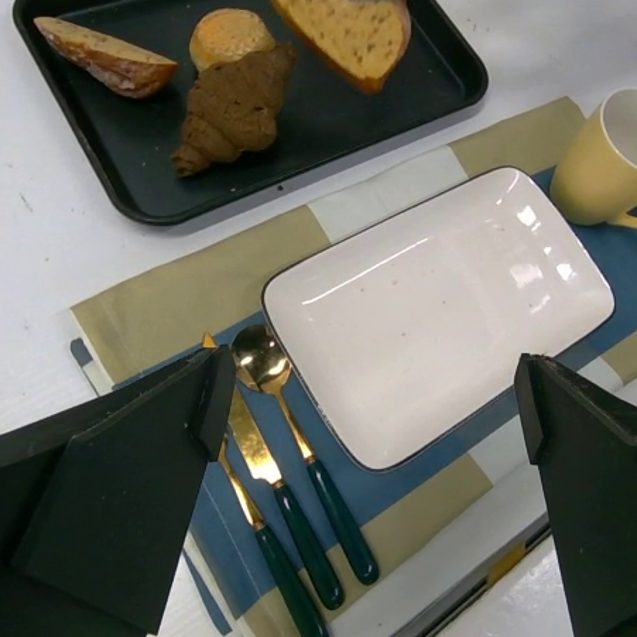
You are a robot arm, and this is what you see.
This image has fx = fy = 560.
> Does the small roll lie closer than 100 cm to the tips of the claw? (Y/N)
Y
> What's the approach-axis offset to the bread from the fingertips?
Roughly 33.8 cm
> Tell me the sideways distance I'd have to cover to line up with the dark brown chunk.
Left: 11.4 cm
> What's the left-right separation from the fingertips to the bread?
Left: 3.3 cm
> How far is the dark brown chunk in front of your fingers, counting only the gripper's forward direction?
Roughly 28.1 cm
